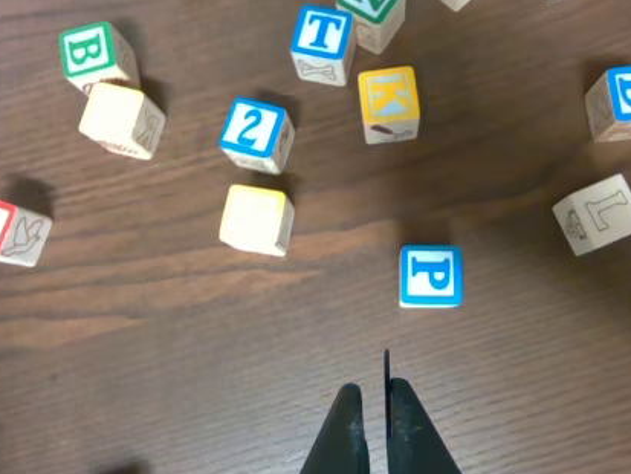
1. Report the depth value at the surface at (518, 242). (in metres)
0.268 metres
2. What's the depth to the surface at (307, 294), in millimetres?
279 millimetres
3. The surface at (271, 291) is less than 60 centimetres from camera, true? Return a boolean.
true
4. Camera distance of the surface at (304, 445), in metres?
0.264 metres
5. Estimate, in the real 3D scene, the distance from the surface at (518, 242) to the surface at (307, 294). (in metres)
0.122 metres
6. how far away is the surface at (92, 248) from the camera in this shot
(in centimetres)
30.2 centimetres
